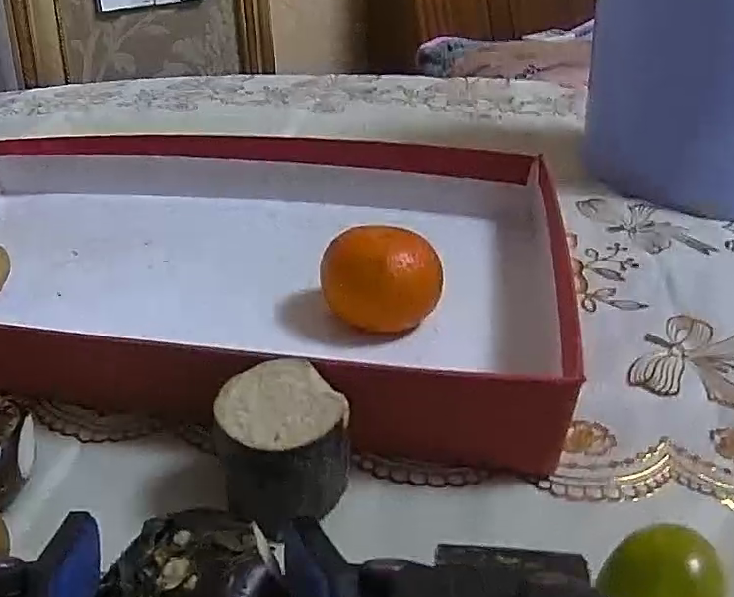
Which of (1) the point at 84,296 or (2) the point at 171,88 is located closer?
(1) the point at 84,296

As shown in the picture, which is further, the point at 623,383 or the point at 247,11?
the point at 247,11

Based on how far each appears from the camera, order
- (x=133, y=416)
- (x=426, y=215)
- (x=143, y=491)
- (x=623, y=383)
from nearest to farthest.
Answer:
1. (x=143, y=491)
2. (x=133, y=416)
3. (x=623, y=383)
4. (x=426, y=215)

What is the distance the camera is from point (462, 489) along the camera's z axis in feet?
0.663

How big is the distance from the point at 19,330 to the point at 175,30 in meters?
0.943

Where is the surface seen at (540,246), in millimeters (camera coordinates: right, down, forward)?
(75, -23, 310)

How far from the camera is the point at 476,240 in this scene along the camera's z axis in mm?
339

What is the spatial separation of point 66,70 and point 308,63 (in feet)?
1.441

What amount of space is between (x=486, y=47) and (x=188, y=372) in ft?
3.648

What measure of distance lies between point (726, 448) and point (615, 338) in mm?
69

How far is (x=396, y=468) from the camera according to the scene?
0.680 feet

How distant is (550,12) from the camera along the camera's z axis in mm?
1410

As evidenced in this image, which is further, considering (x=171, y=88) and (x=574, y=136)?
(x=171, y=88)

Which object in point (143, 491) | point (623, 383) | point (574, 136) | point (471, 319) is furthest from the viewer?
point (574, 136)

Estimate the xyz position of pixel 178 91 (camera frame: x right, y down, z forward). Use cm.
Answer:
(-16.3, -18.8, 62.9)

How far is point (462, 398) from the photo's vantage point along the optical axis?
0.632 feet

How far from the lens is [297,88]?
0.629 metres

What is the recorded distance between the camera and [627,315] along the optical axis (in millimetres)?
289

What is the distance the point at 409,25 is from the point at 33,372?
1.113 m

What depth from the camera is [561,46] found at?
1244 mm

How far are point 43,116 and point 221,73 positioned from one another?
56.4 centimetres

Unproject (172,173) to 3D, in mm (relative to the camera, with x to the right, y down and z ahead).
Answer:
(-103, -68, 382)

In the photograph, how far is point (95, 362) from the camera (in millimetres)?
209
